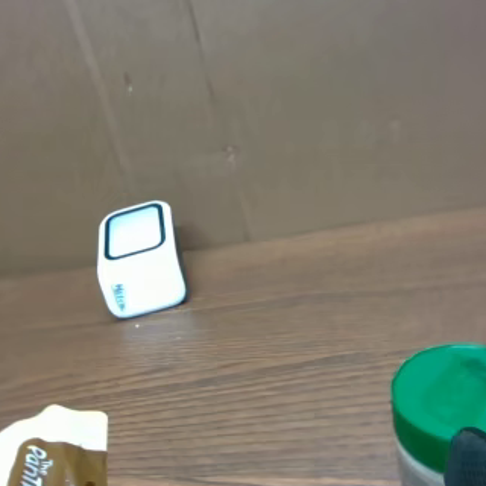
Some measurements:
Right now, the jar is 167 millimetres from the gripper tips.
